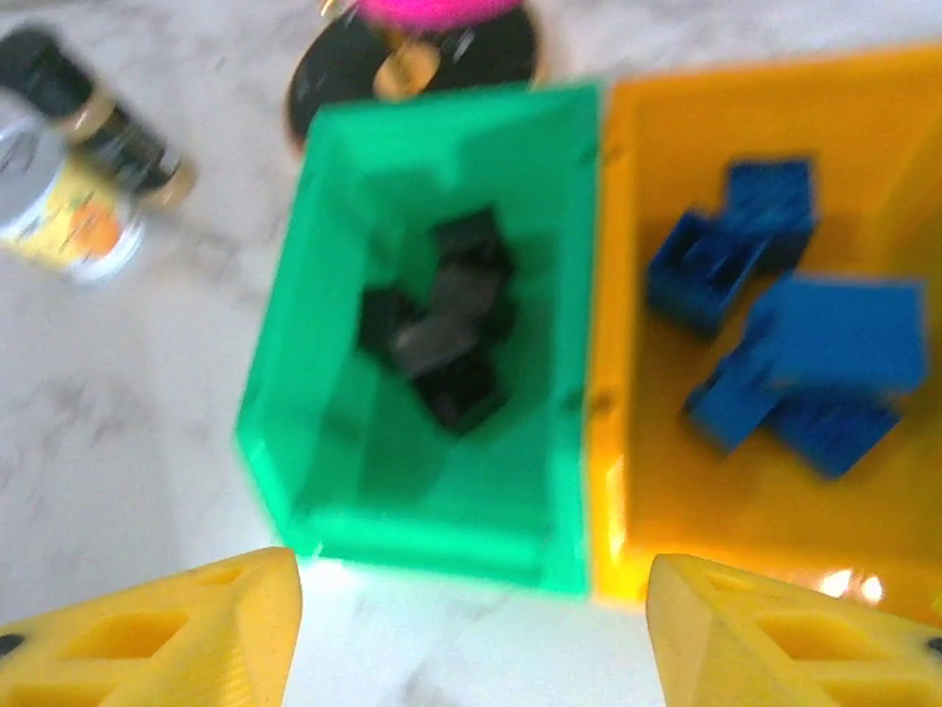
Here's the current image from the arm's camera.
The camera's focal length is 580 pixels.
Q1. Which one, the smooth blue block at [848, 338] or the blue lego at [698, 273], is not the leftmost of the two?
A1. The smooth blue block.

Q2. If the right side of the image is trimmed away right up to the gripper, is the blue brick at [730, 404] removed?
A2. Yes.

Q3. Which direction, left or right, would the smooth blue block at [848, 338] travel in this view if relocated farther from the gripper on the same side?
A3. Right.

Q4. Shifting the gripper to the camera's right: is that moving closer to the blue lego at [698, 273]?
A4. Yes.

